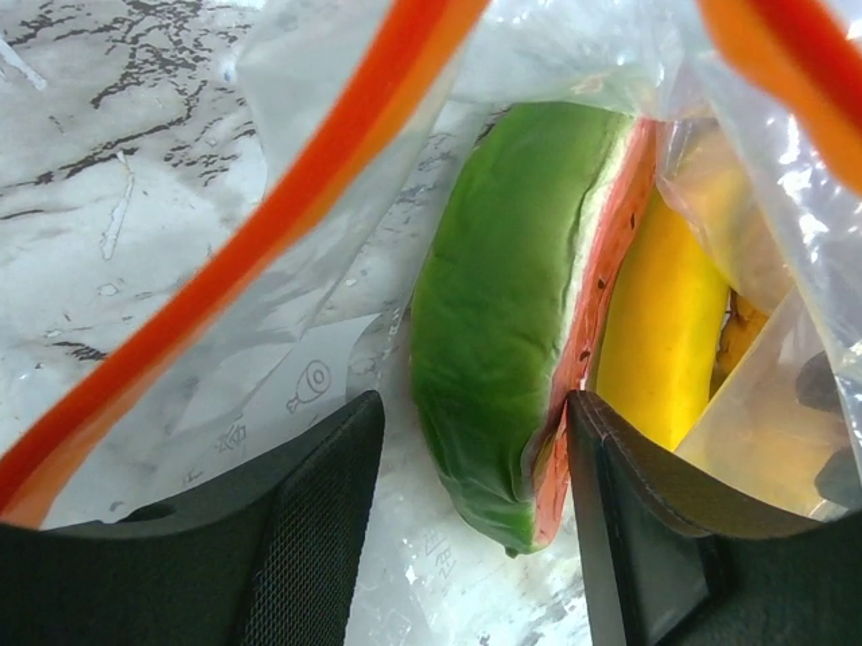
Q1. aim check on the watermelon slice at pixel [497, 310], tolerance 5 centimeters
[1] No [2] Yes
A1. [2]

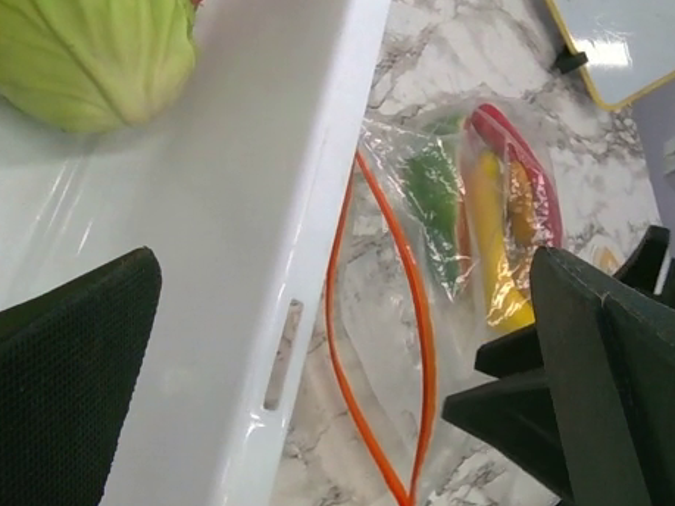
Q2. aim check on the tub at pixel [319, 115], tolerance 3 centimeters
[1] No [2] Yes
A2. [1]

